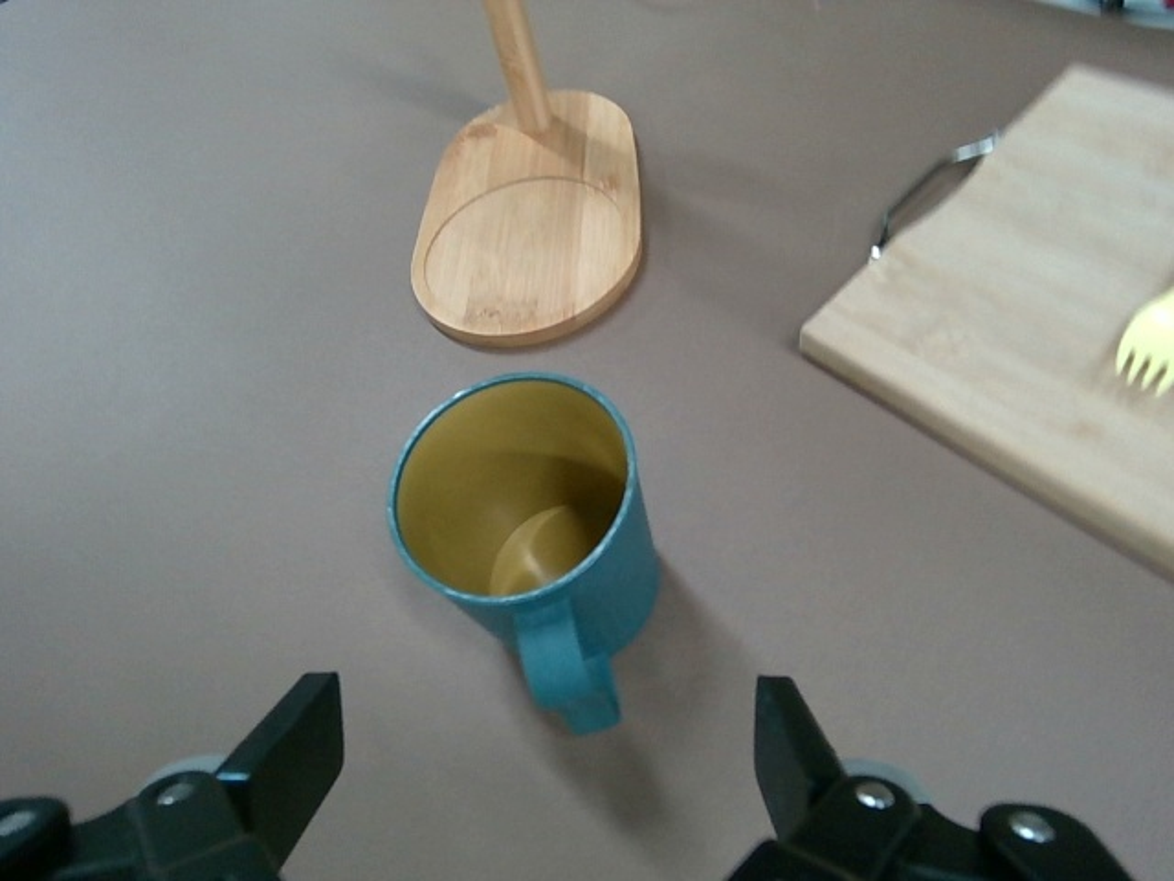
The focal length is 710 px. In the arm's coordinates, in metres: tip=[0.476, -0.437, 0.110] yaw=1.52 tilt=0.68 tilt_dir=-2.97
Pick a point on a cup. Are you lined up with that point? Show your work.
Cup: at (521, 522)
Going straight down, the gripper lands at: (624, 787)
Gap right in the picture ≈ -0.042 m
Gap up in the picture ≈ 0.111 m
Picture right, in the arm's axes = (cos(yaw), sin(yaw)) = (cos(1.52), sin(1.52)) = (0.051, 0.999)
Picture up, in the arm's axes = (-sin(yaw), cos(yaw)) = (-0.999, 0.051)
Move = gap right × picture right + gap up × picture up = -0.042 × (0.051, 0.999) + 0.111 × (-0.999, 0.051) = (-0.113, -0.036) m
Goal = tip + move = (0.476, -0.437) + (-0.113, -0.036) = (0.363, -0.473) m
Distance to move = √((-0.113)² + (-0.036)²) = 0.119 m
Lined up (within 0.02 m)? 0.119 ≥ 0.02, so no
